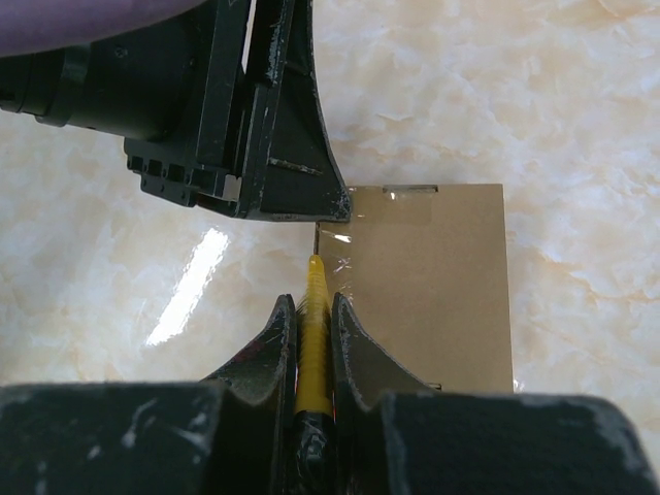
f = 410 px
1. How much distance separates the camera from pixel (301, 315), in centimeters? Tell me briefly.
Looking through the camera, pixel (301, 315) is about 12.5 cm away.
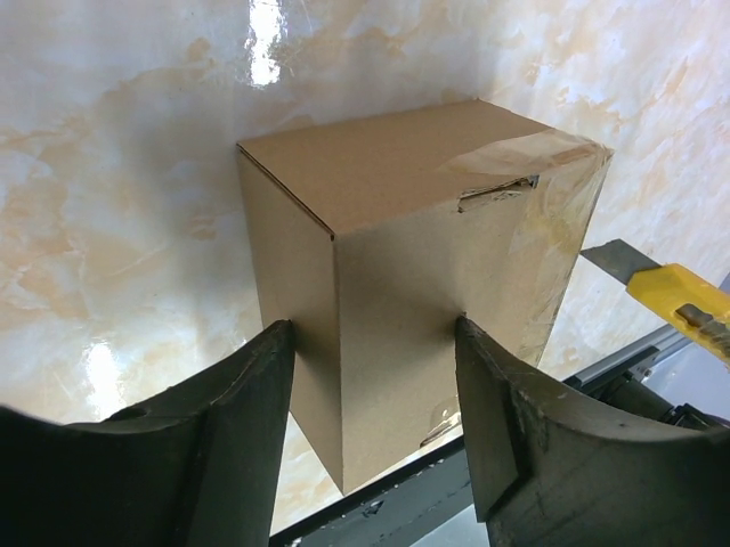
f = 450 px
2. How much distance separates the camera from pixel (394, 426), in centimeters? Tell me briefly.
Looking through the camera, pixel (394, 426) is about 15.3 cm away.
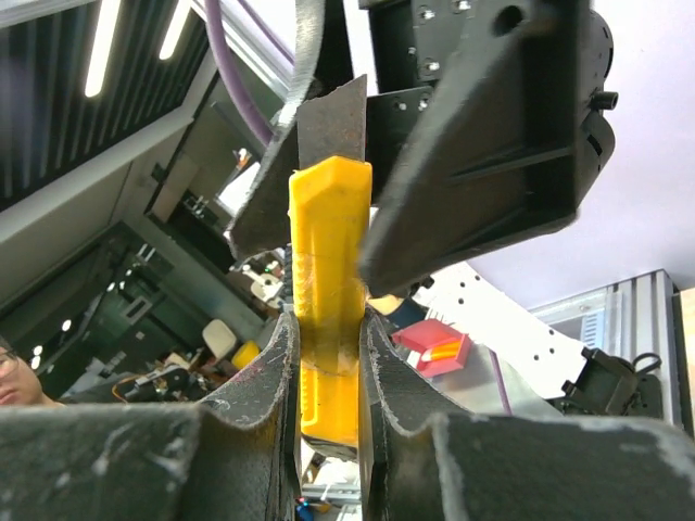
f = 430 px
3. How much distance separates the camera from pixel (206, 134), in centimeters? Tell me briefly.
Looking through the camera, pixel (206, 134) is about 446.6 cm away.
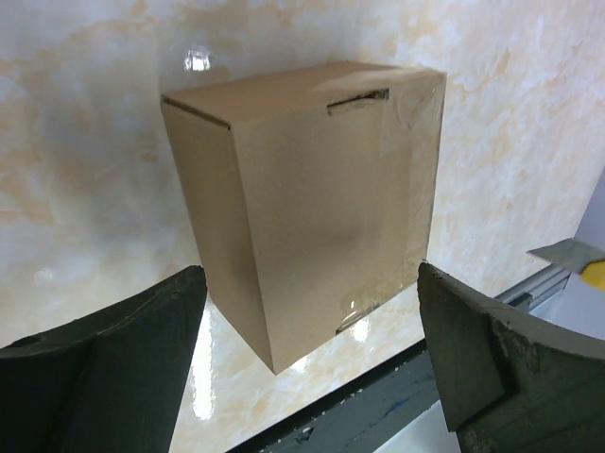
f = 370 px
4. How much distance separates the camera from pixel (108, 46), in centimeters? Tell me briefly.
Looking through the camera, pixel (108, 46) is about 12.9 cm away.
